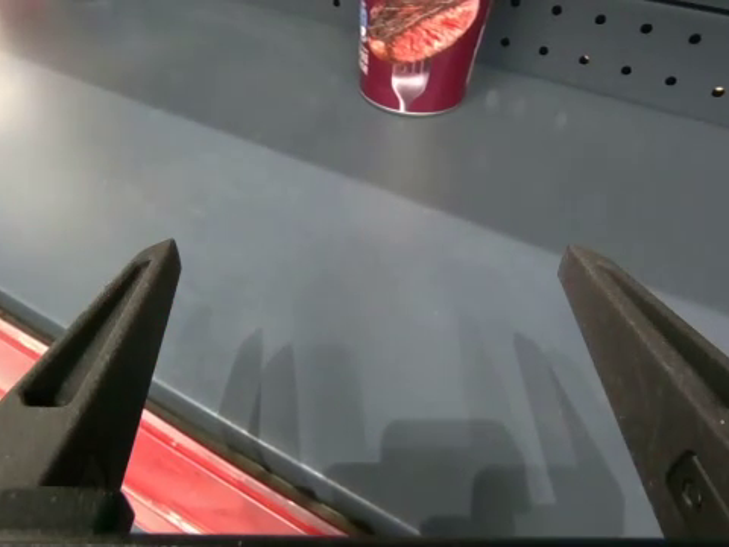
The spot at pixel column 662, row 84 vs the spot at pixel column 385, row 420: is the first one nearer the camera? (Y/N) N
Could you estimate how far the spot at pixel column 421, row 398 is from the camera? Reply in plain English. Around 18.9 cm.
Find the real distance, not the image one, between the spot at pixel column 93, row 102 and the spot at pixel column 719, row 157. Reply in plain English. 36.7 cm
